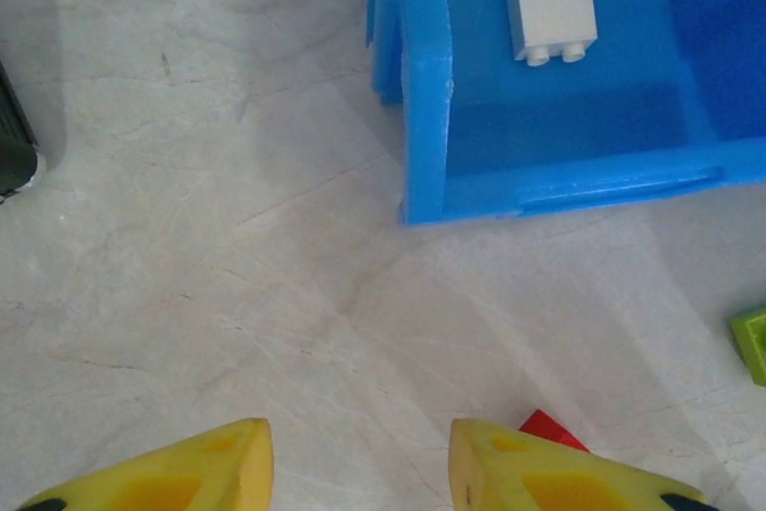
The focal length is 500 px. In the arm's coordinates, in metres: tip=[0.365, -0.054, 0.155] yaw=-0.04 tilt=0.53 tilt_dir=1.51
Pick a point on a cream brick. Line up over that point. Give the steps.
Cream brick: pixel (551, 5)
Where the gripper would land: (354, 357)
Gap right in the image ≈ 0.085 m
Gap up in the image ≈ 0.151 m
Image right, in the arm's axes = (cos(yaw), sin(yaw)) = (cos(-0.04), sin(-0.04)) = (0.999, -0.040)
Image up, in the arm's axes = (-sin(yaw), cos(yaw)) = (0.040, 0.999)
Move = gap right × image right + gap up × image up = 0.085 × (0.999, -0.040) + 0.151 × (0.040, 0.999) = (0.091, 0.147) m
New position = tip + move = (0.365, -0.054) + (0.091, 0.147) = (0.456, 0.093) m
Length of the move = √(0.091² + 0.147²) = 0.173 m
Lined up to begin with (within 0.02 m)? 0.173 ≥ 0.02, so no
